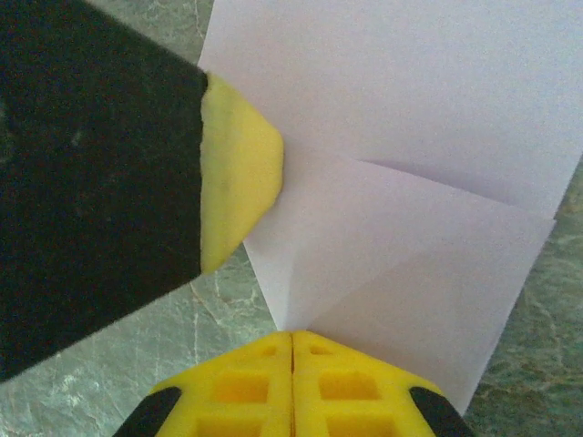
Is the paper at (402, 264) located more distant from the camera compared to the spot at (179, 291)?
no
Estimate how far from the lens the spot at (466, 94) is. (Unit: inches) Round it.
3 in
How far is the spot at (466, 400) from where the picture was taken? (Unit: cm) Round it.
8 cm
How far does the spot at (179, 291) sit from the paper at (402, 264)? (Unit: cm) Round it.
7 cm
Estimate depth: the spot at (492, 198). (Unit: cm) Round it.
7 cm
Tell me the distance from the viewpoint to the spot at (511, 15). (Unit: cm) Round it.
7 cm
